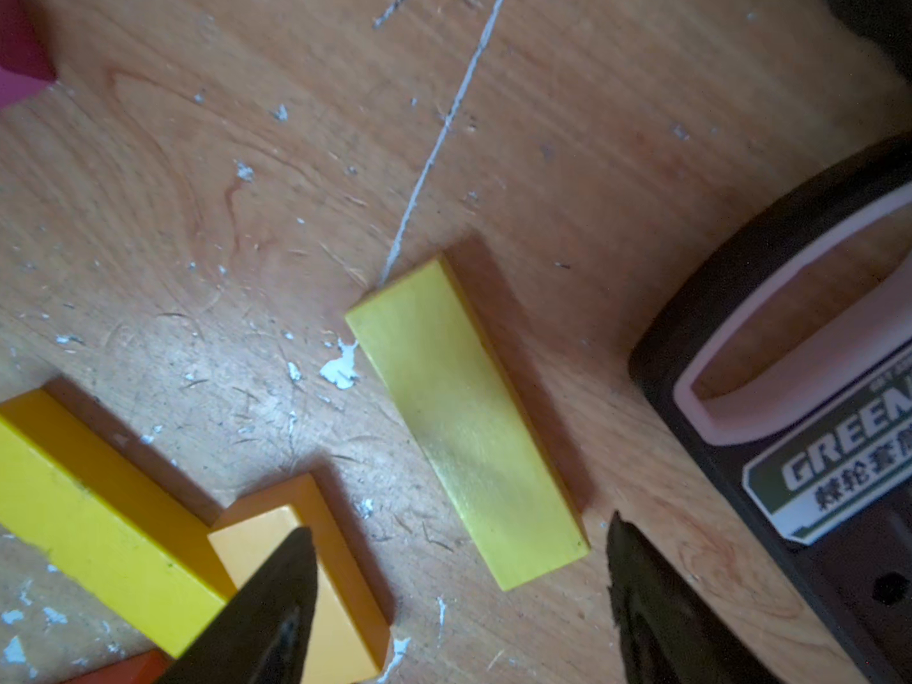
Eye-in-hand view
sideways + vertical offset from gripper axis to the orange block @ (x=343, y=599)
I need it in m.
It's 0.036 metres to the left and 0.042 metres down.
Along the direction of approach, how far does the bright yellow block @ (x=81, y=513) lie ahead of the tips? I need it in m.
That'd be 0.025 metres.
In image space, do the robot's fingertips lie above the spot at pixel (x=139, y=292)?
No.
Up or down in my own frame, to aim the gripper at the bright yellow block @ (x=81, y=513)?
Go down.
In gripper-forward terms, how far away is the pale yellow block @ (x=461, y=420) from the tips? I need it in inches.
1.1 inches more.
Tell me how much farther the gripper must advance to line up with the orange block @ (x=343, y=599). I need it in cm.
Looks like 1.5 centimetres.
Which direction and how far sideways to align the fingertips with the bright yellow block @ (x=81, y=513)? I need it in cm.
That's 11.4 centimetres to the left.
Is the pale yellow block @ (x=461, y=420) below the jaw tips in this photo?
No.
